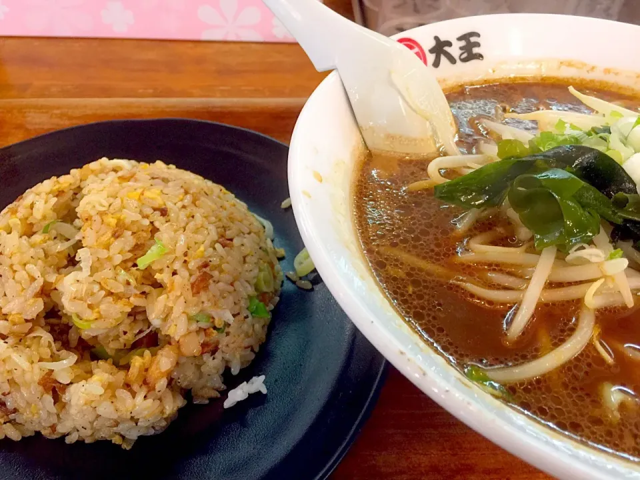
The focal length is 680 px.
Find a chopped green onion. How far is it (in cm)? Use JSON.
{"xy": [487, 383], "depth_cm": 22.2}
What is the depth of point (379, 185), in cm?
29.0
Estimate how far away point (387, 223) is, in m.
0.276
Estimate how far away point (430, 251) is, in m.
0.270
